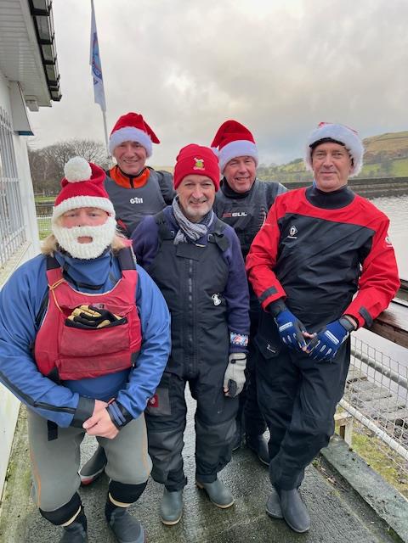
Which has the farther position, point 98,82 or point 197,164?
point 98,82

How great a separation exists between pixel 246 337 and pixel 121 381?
2.49 feet

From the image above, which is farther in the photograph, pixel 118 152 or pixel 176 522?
pixel 118 152

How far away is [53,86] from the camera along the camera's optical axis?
591 cm

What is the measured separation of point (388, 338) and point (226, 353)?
870 millimetres

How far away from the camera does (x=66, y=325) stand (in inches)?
63.0

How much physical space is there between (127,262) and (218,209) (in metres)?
1.03

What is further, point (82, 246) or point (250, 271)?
point (250, 271)

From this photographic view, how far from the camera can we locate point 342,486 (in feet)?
7.86

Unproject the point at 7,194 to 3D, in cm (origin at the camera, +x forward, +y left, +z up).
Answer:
(478, 254, 99)

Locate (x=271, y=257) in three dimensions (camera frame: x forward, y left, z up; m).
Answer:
(2.17, -0.40, 0.08)

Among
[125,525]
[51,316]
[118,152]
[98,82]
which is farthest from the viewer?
[98,82]

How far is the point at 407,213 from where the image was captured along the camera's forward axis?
26.4 ft

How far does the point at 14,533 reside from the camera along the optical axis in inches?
81.4

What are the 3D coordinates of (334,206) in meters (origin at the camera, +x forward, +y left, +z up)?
(1.99, -0.70, 0.35)

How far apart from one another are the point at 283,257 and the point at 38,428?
1.53 metres

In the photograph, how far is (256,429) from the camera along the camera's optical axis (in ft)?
8.87

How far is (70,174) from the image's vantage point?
174cm

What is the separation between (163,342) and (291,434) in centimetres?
90

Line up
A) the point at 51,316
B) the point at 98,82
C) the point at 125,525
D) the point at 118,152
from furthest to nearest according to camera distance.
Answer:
1. the point at 98,82
2. the point at 118,152
3. the point at 125,525
4. the point at 51,316

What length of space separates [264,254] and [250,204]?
1.82ft

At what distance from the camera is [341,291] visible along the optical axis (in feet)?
6.46

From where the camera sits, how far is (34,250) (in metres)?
6.32
